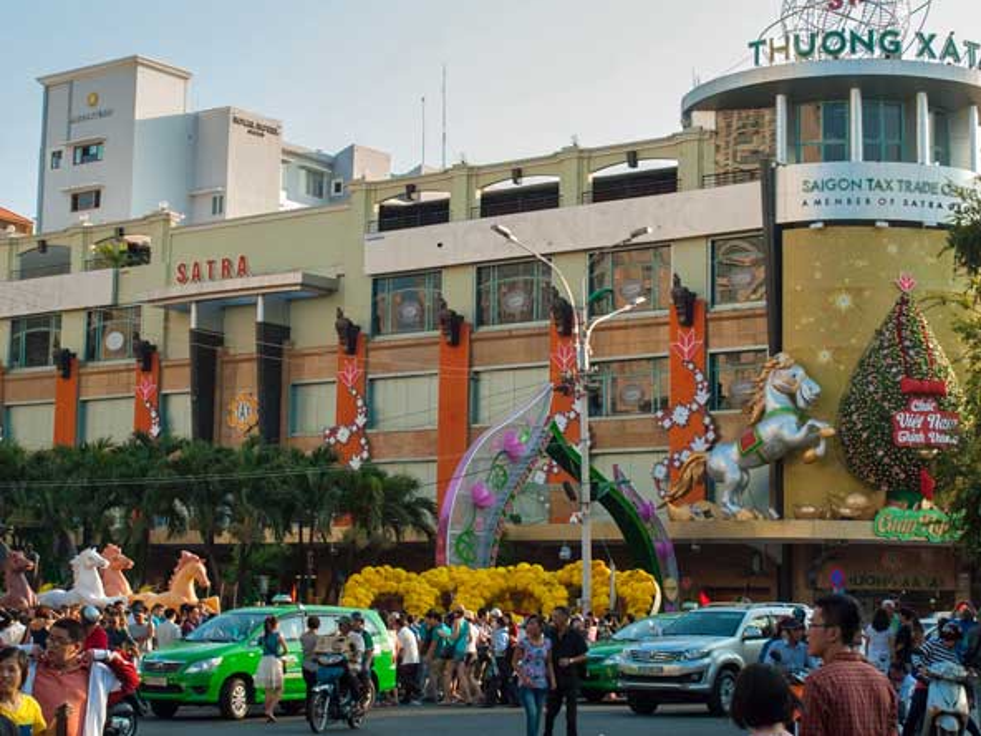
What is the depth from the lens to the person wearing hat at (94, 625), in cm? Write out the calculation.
Edges: (91, 605), (97, 650)
Actual size parallel to the image plane: about 35.5 cm
Size in pixels = sqrt((97 - 91)^2 + (650 - 605)^2) = 45 px
Focal length: about 1760 px
Distance from the camera = focal length * actual size / size in pixels = 1760 * 35.5 / 45 = 1388.4 cm
